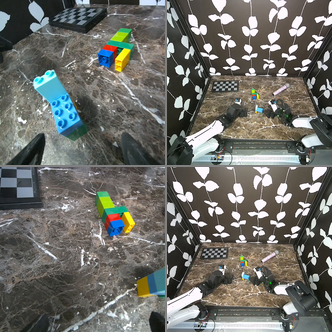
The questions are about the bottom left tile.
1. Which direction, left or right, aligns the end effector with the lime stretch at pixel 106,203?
right
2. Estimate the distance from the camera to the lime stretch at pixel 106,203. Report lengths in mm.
about 270 mm
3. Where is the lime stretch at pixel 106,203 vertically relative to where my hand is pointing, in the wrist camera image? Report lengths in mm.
84 mm up
